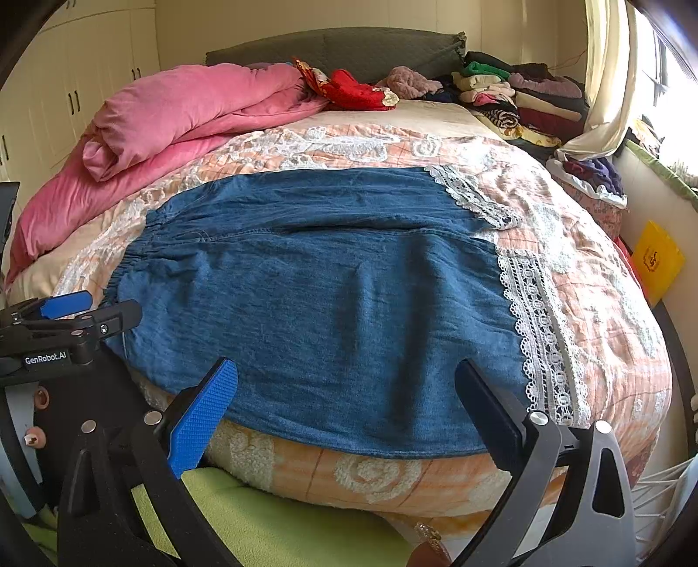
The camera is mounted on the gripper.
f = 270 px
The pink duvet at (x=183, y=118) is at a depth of 466 mm.
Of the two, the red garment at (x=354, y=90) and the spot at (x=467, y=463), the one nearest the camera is the spot at (x=467, y=463).
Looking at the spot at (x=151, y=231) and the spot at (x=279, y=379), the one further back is the spot at (x=151, y=231).
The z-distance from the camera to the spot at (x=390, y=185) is 375 mm.
